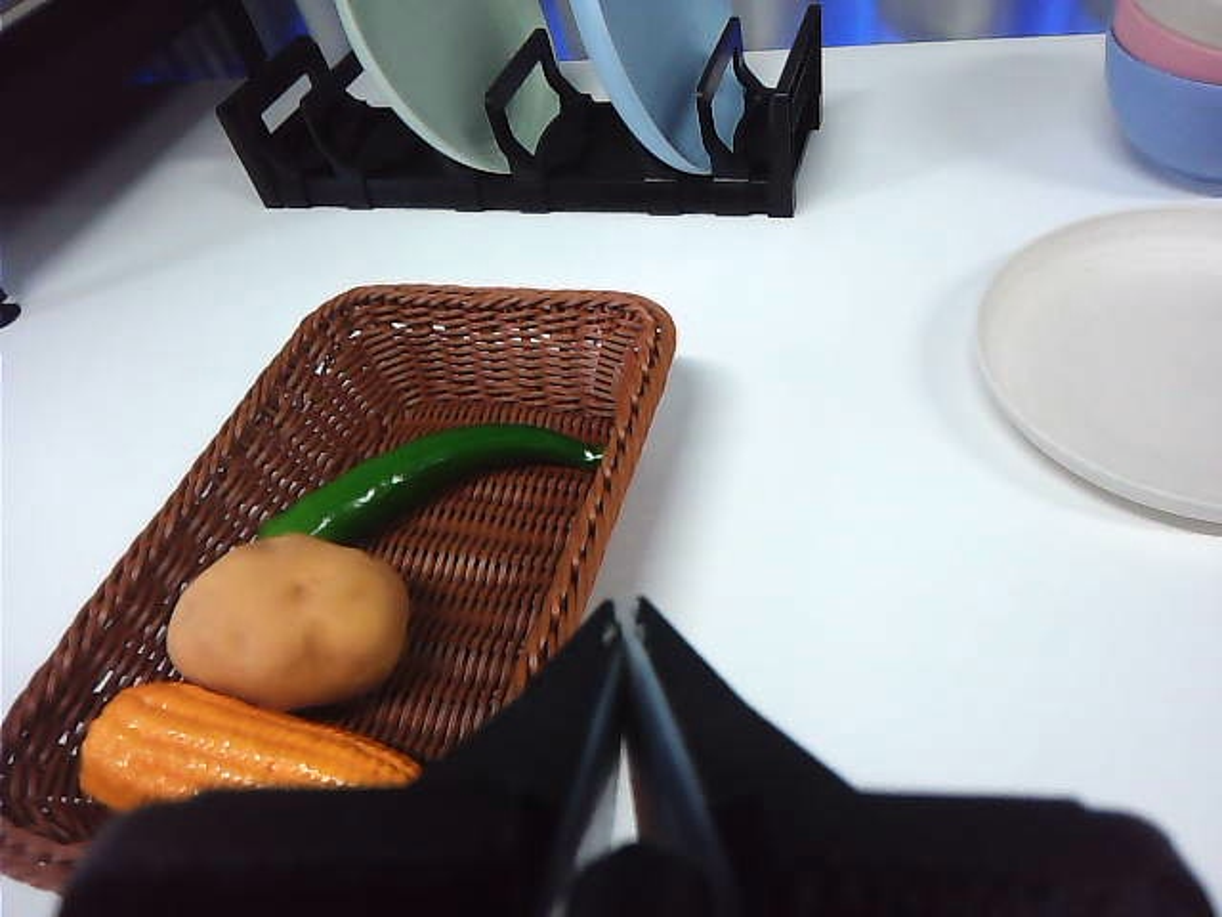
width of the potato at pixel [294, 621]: 0.08 m.
